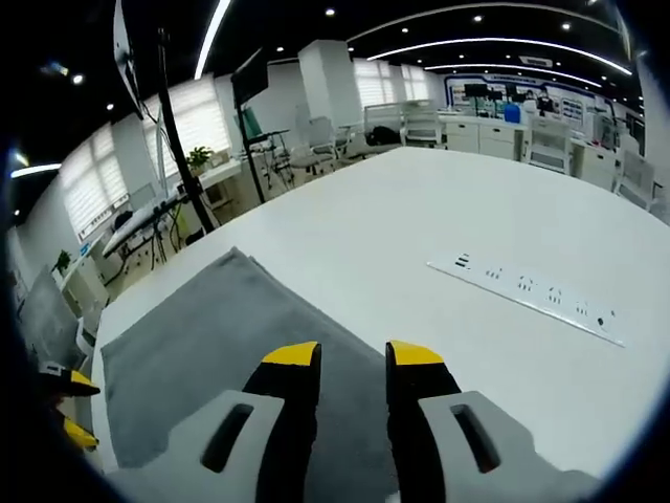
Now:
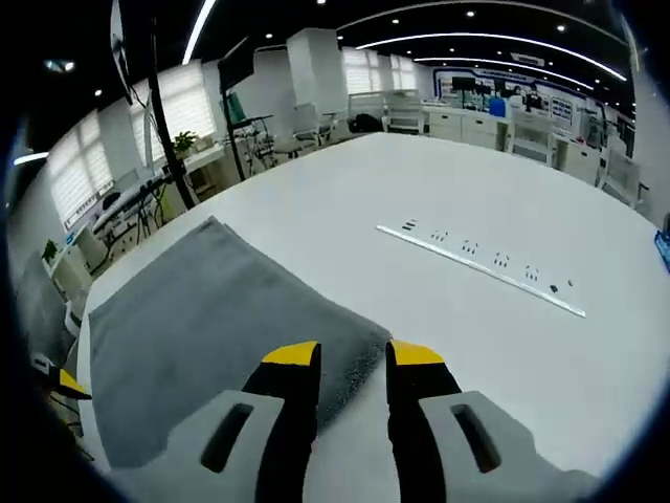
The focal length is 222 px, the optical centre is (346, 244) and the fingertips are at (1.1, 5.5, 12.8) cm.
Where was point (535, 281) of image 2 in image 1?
[581, 314]
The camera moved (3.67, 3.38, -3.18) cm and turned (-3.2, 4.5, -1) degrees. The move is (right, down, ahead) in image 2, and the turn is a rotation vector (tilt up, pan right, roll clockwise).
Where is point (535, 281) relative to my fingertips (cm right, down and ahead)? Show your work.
Match in image 1: (581, 314)
Lens distortion: too large to triangulate
Depth ≈ 17.6 cm
Right of the camera ≈ 20.8 cm
Down from the camera ≈ 4.1 cm
Offset = (right, down, depth) - fingertips = (20.8, 4.1, 17.6) - (1.1, 5.5, 12.8) = (19.7, -1.4, 4.8) cm
Would closing now pinch that exact spot? no
